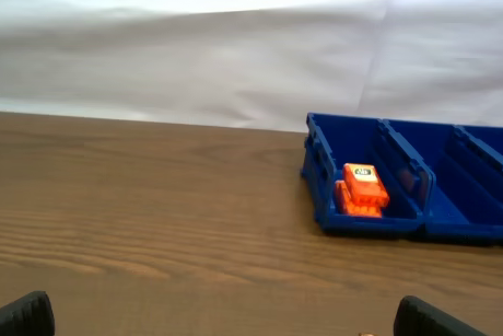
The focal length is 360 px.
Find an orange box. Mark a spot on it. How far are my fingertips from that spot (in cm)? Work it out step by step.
Where the fingertips would meet: pixel (218, 316), depth ≈ 9.7 cm
Orange box: pixel (361, 178), depth ≈ 40.3 cm
Ahead = object depth - fingertip depth = 40.3 - 9.7 = 30.6 cm
Right of the fingertips ≈ 16.4 cm
Down from the fingertips ≈ -4.4 cm
Straight-line distance = √(ahead² + right² + down²) = √(30.6² + 16.4² + (-4.4)²) = 35.0 cm
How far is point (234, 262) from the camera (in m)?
0.35
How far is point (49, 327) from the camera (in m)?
0.10
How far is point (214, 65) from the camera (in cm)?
57.5
